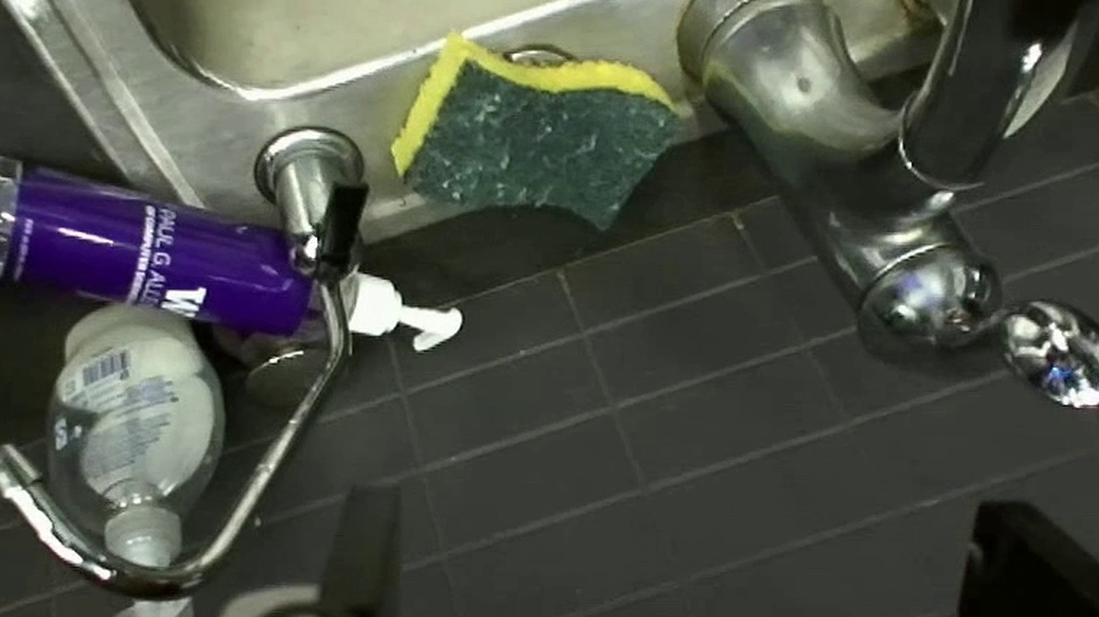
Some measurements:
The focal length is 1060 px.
### Which direction, left or right from the camera's perspective, does the purple bottle at (81, 235) travel if someone pushes it directly toward the sponge?
right

### Suppose the robot picks up the purple bottle at (81, 235), then the sponge. Which way does its hand move between the picks, right or left?
right

### Viewing this photo on a small screen that starts at the top and scrolls down, which of the purple bottle at (81, 235) or the sponge comes into view last?
the purple bottle

### If you swept your eyes up from the bottom edge of the picture, which of the sponge or the purple bottle at (81, 235) would you come to first?
the purple bottle

